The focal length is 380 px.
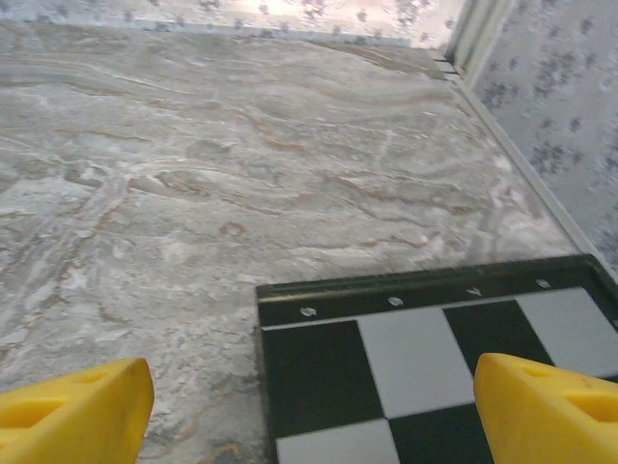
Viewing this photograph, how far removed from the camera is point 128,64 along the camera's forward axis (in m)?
0.334

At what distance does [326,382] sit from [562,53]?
0.399m

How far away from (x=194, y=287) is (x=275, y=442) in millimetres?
101

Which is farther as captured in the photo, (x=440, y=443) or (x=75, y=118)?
(x=75, y=118)

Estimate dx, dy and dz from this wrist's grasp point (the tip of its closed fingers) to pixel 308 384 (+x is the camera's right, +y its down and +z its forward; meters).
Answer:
(-0.002, 0.020, 0.045)

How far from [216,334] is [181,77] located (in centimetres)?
24.6

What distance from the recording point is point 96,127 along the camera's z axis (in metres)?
0.274

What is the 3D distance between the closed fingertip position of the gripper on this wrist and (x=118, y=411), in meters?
0.044

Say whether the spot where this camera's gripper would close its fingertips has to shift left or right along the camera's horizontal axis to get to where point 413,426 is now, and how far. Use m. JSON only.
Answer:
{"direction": "right", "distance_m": 0.036}

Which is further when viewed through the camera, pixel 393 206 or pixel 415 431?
pixel 393 206

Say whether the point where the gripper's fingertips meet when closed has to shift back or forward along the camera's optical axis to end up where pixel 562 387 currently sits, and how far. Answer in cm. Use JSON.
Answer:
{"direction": "back", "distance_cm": 2.1}

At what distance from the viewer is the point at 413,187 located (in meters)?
0.280

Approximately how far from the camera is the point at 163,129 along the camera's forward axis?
0.283 m

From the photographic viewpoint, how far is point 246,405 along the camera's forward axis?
0.168 meters

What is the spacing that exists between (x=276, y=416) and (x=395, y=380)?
47 mm

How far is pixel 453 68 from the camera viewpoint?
461 mm

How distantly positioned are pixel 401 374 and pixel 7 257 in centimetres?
20.7

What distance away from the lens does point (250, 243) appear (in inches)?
8.92

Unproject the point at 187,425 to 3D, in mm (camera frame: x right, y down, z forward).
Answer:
(-52, 82, 160)

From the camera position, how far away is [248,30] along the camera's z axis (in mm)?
425

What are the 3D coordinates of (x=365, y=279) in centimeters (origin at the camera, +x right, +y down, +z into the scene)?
(2.5, 2.1, 17.1)

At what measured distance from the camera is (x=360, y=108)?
0.339 metres

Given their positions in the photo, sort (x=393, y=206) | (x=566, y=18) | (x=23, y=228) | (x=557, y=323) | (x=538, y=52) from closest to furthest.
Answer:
(x=557, y=323) → (x=23, y=228) → (x=393, y=206) → (x=566, y=18) → (x=538, y=52)

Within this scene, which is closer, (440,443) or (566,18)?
(440,443)

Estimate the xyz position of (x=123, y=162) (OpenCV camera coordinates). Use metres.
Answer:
(-0.127, -0.047, 0.255)

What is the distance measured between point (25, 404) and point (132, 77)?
315 mm

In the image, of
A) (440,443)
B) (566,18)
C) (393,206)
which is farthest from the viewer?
(566,18)
